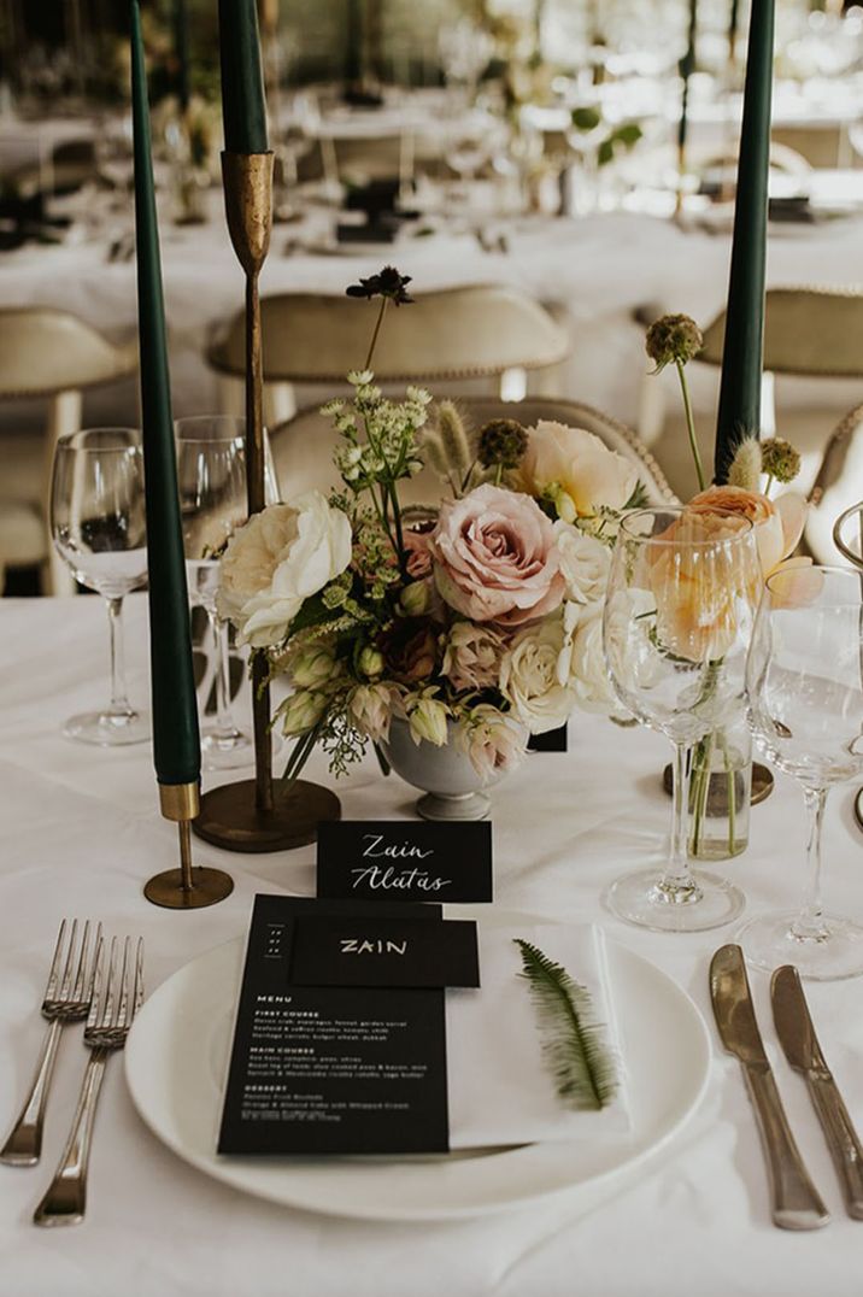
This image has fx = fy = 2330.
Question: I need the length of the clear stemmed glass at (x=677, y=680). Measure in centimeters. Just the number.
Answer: 21.8

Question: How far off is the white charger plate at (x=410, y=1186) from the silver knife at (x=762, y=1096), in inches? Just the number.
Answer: 7.2

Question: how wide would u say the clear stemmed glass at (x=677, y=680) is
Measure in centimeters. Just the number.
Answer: 6.7

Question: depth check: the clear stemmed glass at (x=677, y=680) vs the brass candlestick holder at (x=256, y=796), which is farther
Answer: brass candlestick holder

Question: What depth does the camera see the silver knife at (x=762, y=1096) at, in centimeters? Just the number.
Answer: 108.9

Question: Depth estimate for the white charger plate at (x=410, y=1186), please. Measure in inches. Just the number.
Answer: 39.9

